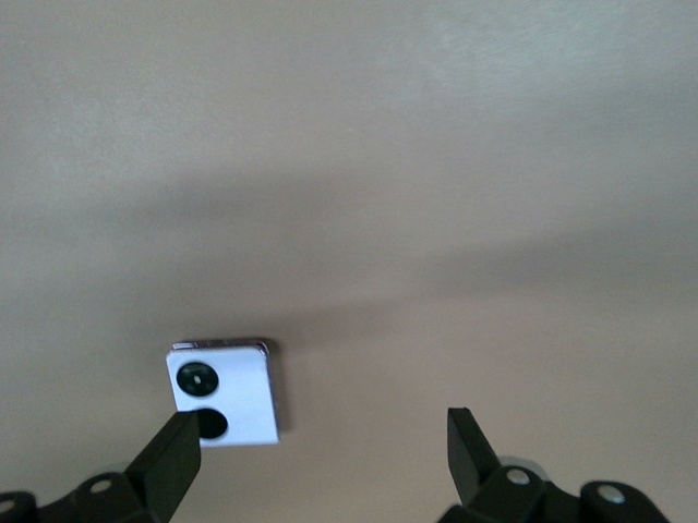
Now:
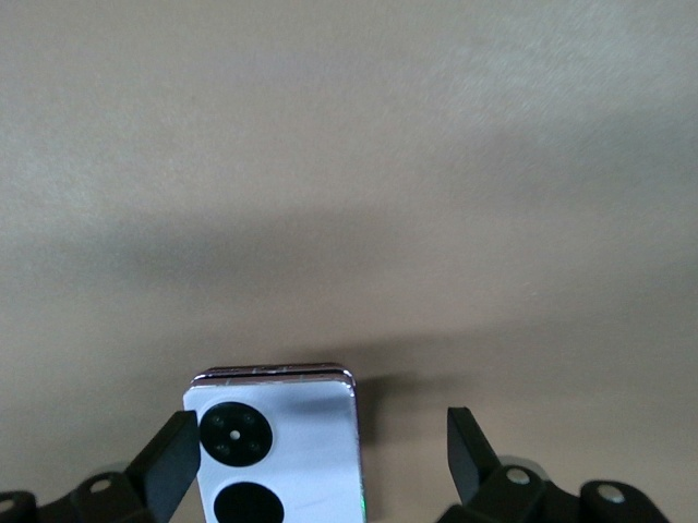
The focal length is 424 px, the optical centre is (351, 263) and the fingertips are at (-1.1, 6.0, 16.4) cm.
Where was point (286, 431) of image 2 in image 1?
[227, 378]
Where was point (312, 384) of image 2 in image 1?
[242, 351]
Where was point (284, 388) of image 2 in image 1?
[226, 354]
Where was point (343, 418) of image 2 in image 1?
[260, 372]
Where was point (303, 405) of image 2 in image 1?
[237, 364]
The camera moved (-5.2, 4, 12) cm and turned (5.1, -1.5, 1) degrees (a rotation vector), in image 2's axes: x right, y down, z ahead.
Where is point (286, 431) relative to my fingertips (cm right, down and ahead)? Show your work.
In image 1: (227, 378)
Lens distortion: small
With the camera's turn undone = (227, 378) rotated by (-5.1, 1.5, -1) degrees = (238, 421)
Parallax in x = 238 - 286 = -48 px
Pixels from centre = 238 - 351 = -113 px
Depth = (focal length * move right - pixels from centre * move ahead) / parallax = (424 * (-5.2) - (-113) * 12) / (-48) = (-2204.8 - (-1356)) / (-48) = -848.8 / (-48) = 17.7 cm
Right of the camera = (x - centre x) * depth / focal length = (286 - 351) * 17.7 / 424 = -2.7 cm
Down from the camera = (y - centre y) * depth / focal length = (431 - 263) * 17.7 / 424 = 7.0 cm
From the fingertips = (right, down, depth) - fingertips = (-2.7, 7.0, 17.7) - (-1.1, 6.0, 16.4) = (-1.6, 1.0, 1.3) cm
Is that point where the fingertips would close? maybe
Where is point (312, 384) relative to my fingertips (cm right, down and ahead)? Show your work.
In image 1: (242, 351)
Lens distortion: small
With the camera's turn undone = (242, 351) rotated by (-5.1, 1.5, -1) degrees = (253, 392)
Parallax in x = 253 - 312 = -59 px
Pixels from centre = 253 - 351 = -98 px
Depth = (focal length * move right - pixels from centre * move ahead) / parallax = (424 * (-5.2) - (-98) * 12) / (-59) = (-2204.8 - (-1176)) / (-59) = -1028.8 / (-59) = 17.4 cm
Right of the camera = (x - centre x) * depth / focal length = (312 - 351) * 17.4 / 424 = -1.6 cm
Down from the camera = (y - centre y) * depth / focal length = (384 - 263) * 17.4 / 424 = 5.0 cm
From the fingertips = (right, down, depth) - fingertips = (-1.6, 5.0, 17.4) - (-1.1, 6.0, 16.4) = (-0.5, -1.0, 1.0) cm
Is that point where the fingertips would close? maybe
